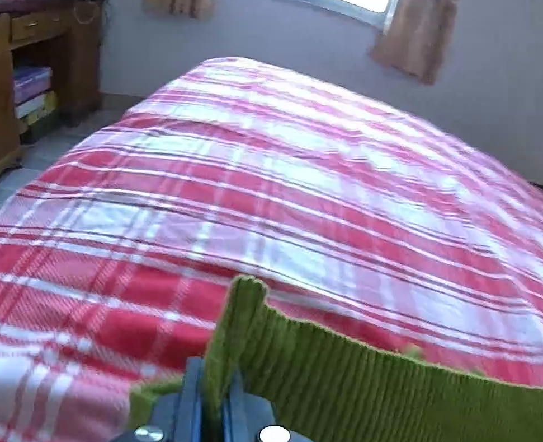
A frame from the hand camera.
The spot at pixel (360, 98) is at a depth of 96.8cm.
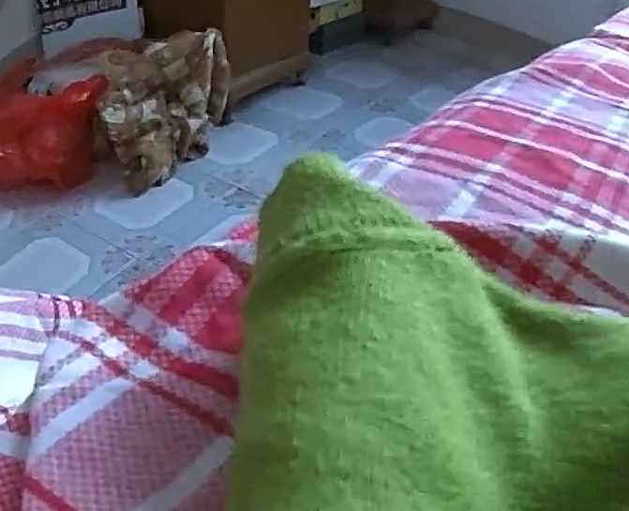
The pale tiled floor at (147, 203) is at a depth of 113.6cm.
